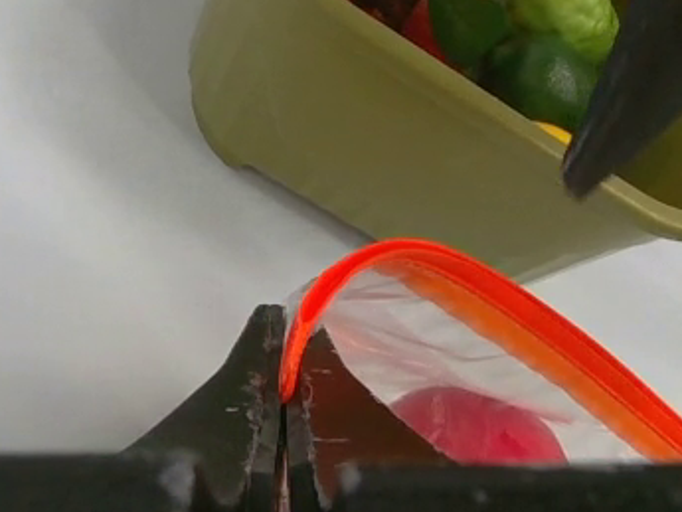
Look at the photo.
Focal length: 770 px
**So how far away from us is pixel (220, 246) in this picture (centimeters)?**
40.1 centimeters

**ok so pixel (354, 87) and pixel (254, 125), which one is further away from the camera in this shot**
Pixel (254, 125)

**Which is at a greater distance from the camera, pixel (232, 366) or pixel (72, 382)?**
Pixel (72, 382)

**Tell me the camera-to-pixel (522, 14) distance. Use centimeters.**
47.0 centimeters

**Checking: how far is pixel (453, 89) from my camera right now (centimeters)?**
29.1 centimeters

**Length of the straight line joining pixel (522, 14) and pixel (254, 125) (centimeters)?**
19.8 centimeters

